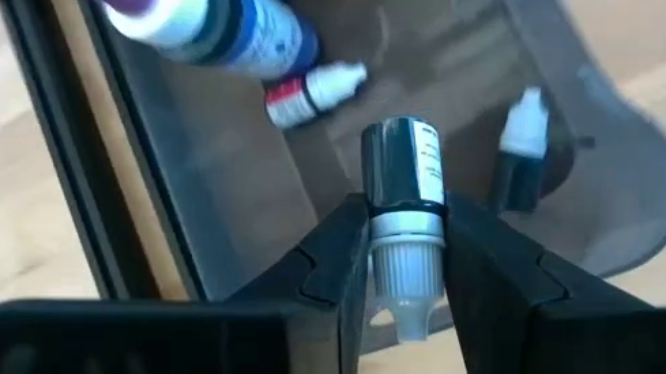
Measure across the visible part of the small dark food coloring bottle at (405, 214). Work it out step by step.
Physical span ≈ 4.6 cm
Endpoints: (397, 117), (417, 339)
Span in the image = √((417 − 397)² + (339 − 117)²) = 223 px
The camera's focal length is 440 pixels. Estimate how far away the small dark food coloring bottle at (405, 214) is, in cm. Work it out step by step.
Distance from the camera = focal length × physical span ÷ span in the image = 440 × 4.6 ÷ 223 = 9.1 cm
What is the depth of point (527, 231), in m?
0.19
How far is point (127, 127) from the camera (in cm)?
24.5
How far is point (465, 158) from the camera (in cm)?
19.5
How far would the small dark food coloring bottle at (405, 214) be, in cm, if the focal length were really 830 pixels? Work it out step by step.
Distance from the camera = focal length × physical span ÷ span in the image = 830 × 4.6 ÷ 223 = 17.1 cm
